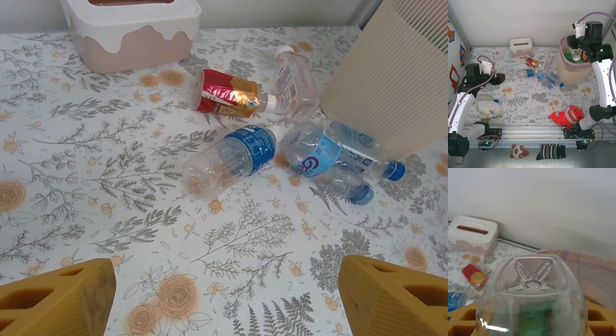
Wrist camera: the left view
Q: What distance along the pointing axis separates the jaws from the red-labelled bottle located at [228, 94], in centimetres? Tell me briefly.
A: Looks like 34.7 centimetres.
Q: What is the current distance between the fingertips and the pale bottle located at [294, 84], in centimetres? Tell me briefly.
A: Looks like 42.5 centimetres.
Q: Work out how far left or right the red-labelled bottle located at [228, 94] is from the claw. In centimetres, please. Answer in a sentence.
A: That's 0.4 centimetres right.
